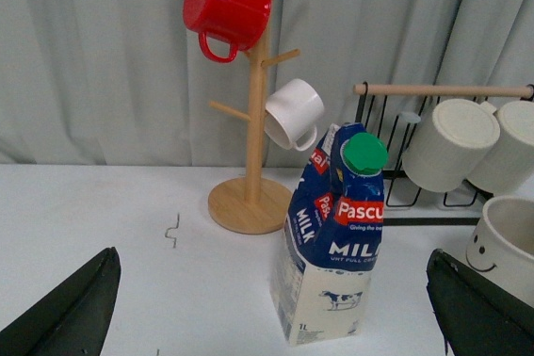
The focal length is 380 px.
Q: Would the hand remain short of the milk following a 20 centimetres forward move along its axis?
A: Nope.
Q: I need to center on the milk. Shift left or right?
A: Right.
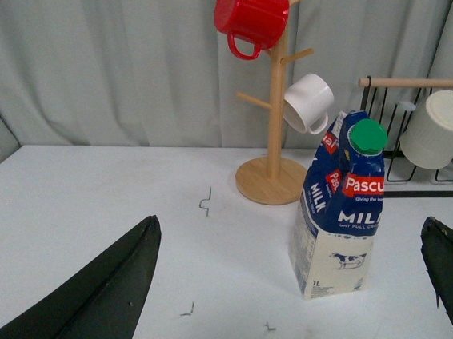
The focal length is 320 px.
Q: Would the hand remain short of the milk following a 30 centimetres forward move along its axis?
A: Nope.
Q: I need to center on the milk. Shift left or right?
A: Right.
